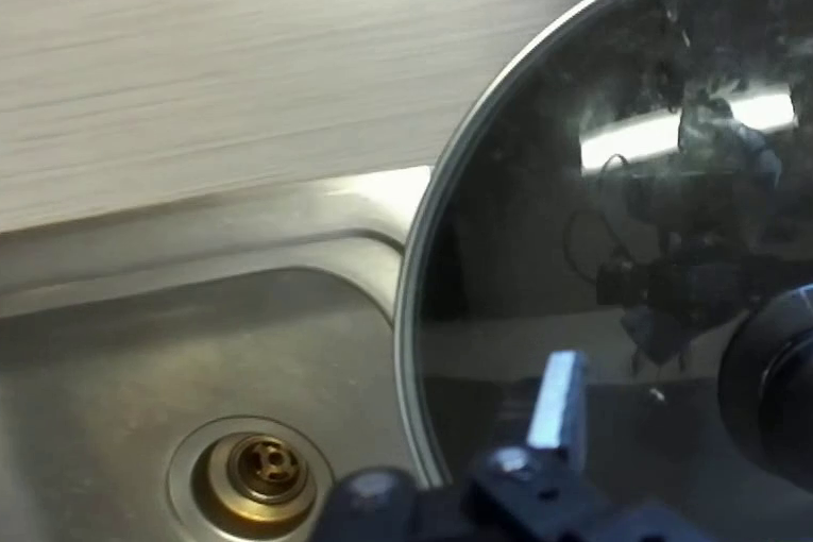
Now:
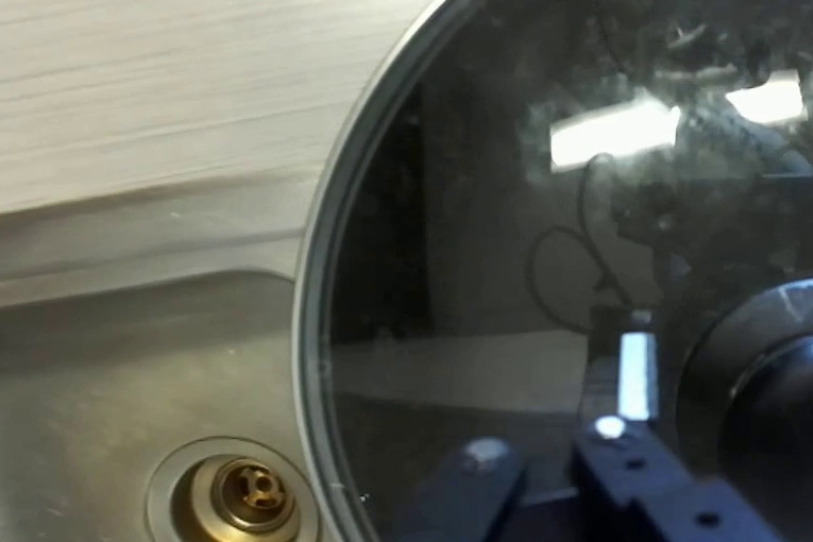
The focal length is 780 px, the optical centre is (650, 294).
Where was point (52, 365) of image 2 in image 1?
[73, 352]
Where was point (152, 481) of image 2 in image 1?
[173, 459]
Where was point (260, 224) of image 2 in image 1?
[309, 227]
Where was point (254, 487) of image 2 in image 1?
[267, 461]
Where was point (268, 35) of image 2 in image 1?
[314, 57]
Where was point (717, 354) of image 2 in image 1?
[751, 342]
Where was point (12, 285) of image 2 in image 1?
[78, 285]
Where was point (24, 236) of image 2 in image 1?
[89, 241]
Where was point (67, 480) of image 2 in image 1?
[90, 461]
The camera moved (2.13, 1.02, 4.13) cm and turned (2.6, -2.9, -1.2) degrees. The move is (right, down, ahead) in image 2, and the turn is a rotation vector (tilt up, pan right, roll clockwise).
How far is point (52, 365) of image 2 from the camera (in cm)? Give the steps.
Match in image 1: (73, 352)
Lens distortion: small
With the camera's turn undone = (73, 352) rotated by (-2.6, 2.9, 1.2) degrees = (128, 374)
Disparity in x = 128 − 52 = 76 px
Pixels from centre = 128 − 650 = -522 px
Depth = (focal length × move right − pixels from centre × move ahead) / disparity = (780 × 2.13 − (-522) × 4.13) / 76 = (1661.4 − (-2155.86)) / 76 = 3817.26 / 76 = 50.2 cm
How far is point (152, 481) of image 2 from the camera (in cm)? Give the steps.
Match in image 1: (173, 459)
Lens distortion: small
With the camera's turn undone = (173, 459) rotated by (-2.6, 2.9, 1.2) degrees = (218, 481)
Disparity in x = 218 − 152 = 66 px
Pixels from centre = 218 − 650 = -432 px
Depth = (focal length × move right − pixels from centre × move ahead) / disparity = (780 × 2.13 − (-432) × 4.13) / 66 = (1661.4 − (-1784.16)) / 66 = 3445.56 / 66 = 52.2 cm
